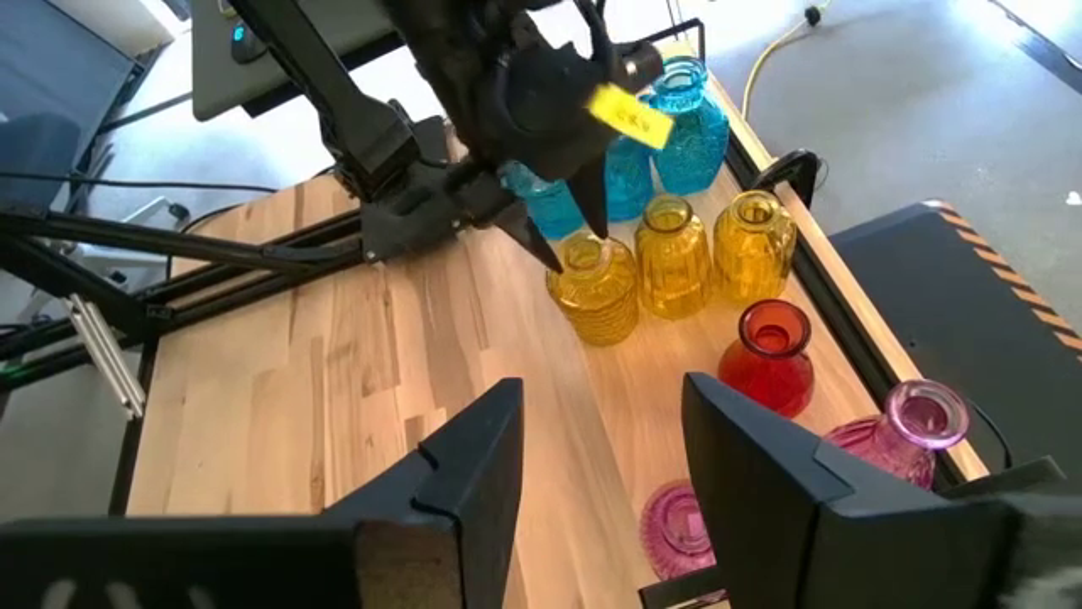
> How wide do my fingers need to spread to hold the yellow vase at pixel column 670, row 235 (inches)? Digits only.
2.2
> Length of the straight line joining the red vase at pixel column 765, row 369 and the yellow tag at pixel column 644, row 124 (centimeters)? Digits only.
19.2
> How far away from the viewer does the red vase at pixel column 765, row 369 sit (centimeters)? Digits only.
36.9
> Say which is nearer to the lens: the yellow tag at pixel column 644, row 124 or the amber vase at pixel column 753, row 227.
yellow tag
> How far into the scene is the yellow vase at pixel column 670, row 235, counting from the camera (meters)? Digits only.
0.401
